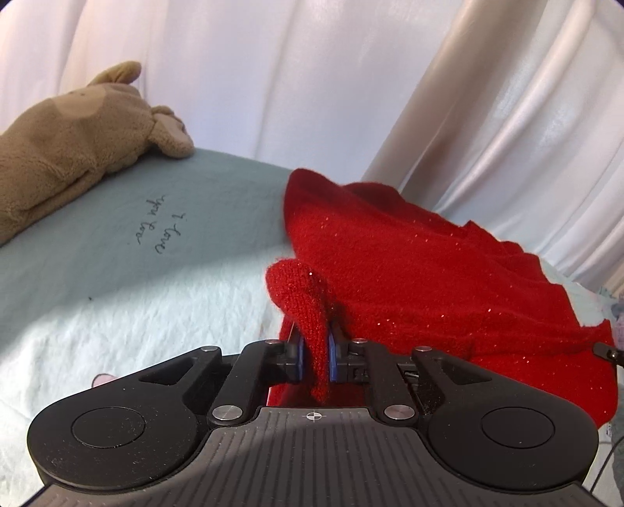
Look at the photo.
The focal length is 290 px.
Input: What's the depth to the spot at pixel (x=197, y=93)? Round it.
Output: 37 centimeters
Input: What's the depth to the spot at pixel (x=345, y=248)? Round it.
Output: 26 centimeters
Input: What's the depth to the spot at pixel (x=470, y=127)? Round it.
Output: 38 centimeters
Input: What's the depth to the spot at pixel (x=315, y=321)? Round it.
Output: 12 centimeters
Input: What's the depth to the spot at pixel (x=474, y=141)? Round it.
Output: 40 centimeters
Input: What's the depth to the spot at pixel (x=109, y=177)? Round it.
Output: 29 centimeters
